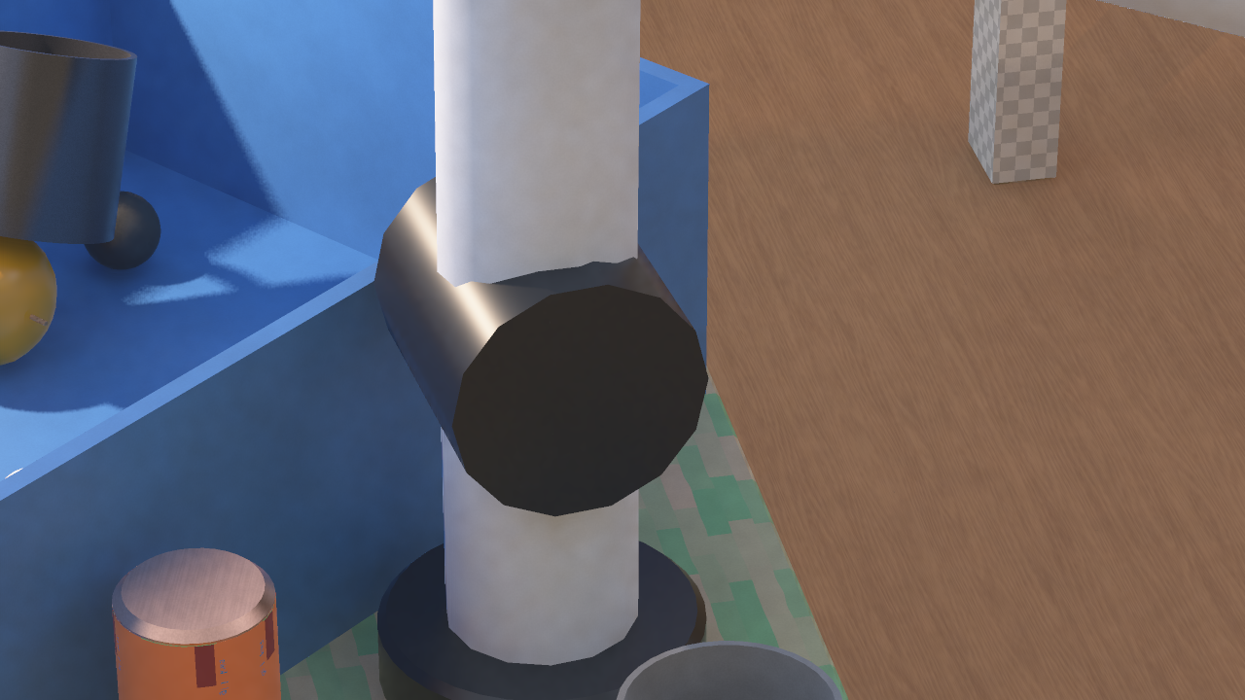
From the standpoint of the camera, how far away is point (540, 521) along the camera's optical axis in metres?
1.844

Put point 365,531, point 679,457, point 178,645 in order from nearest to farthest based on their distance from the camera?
point 178,645 < point 365,531 < point 679,457

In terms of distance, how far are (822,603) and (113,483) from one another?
63.49 inches

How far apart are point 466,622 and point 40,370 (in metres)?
0.352

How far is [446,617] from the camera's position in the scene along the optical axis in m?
1.912

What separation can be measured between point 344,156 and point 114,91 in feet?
0.516

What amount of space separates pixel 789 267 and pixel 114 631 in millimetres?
2050

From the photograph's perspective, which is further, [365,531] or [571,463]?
[365,531]

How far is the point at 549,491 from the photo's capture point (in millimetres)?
1813

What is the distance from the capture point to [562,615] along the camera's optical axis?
73.66 inches

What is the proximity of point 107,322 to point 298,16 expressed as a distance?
0.590 feet

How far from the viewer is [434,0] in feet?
5.746

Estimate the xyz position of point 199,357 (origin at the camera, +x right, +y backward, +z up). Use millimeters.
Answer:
(-207, -2156, -4)

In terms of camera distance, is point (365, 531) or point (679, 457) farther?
point (679, 457)

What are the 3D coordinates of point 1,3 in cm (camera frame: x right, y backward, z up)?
(-31.4, -222.7, 17.5)

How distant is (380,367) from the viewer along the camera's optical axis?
75.48 inches

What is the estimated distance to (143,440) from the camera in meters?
1.805

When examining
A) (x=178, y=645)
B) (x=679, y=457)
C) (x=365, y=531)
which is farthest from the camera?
(x=679, y=457)

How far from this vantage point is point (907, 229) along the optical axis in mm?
3848

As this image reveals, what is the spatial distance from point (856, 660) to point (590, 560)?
146.0 cm

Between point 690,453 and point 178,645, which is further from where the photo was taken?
point 690,453

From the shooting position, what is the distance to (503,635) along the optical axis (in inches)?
73.93

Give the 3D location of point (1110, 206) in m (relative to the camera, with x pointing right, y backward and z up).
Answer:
(0.430, -3.882, 0.126)
